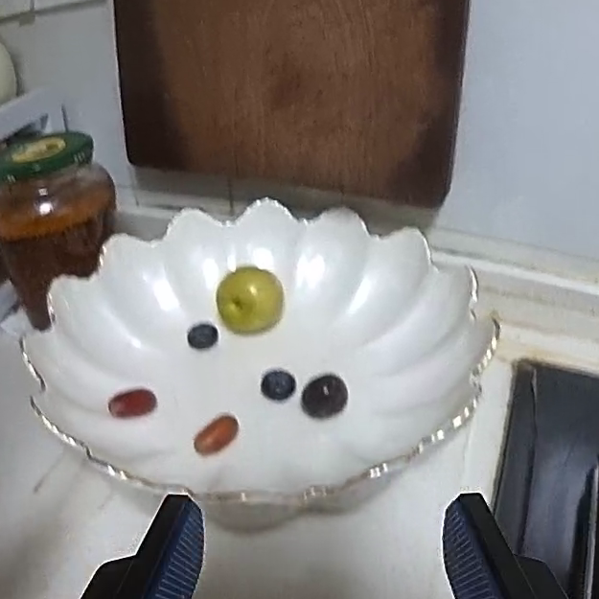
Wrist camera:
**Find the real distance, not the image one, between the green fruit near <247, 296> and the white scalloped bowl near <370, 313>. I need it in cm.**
About 9.2 centimetres.

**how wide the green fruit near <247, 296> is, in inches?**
About 1.8 inches.

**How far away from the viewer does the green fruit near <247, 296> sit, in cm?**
About 40.2 centimetres.

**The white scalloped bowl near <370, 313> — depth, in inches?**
About 17.0 inches.

